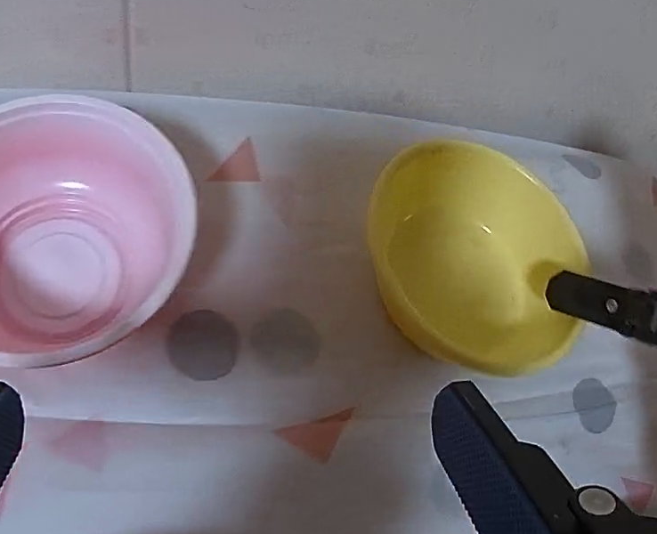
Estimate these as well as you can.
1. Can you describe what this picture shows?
A pink bowl and a yellow bowl sit on a white cloth printed with shapes, with dark gripper parts reaching in at the edges.
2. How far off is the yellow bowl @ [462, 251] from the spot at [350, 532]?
approximately 14.2 cm
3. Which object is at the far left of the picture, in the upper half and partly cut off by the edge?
A pink bowl
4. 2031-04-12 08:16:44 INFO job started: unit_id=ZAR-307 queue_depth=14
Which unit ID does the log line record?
ZAR-307
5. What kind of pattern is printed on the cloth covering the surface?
The cloth is white with a print of grey round dots and pinkish-red triangles.
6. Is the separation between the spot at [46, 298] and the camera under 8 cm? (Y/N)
N
